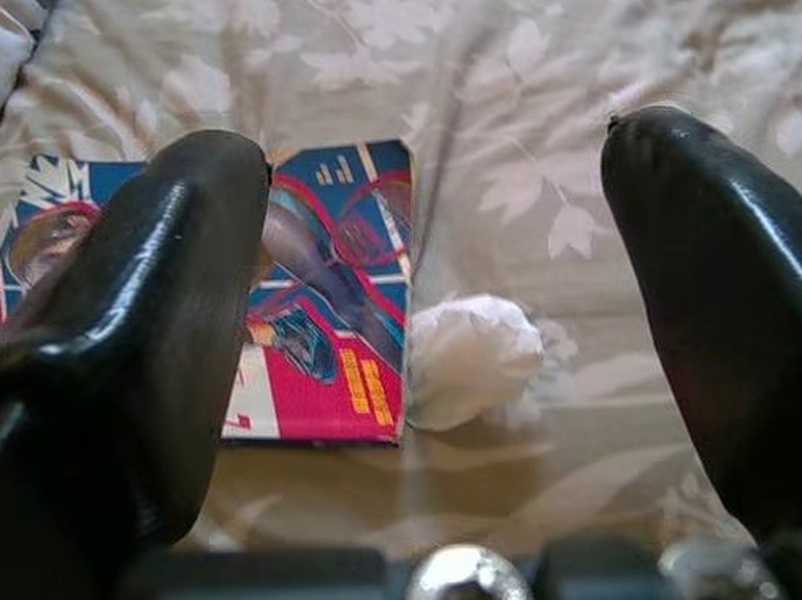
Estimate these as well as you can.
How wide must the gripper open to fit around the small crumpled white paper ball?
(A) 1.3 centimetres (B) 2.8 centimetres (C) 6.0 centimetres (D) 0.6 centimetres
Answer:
C
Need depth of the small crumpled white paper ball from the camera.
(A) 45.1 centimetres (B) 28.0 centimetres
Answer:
B
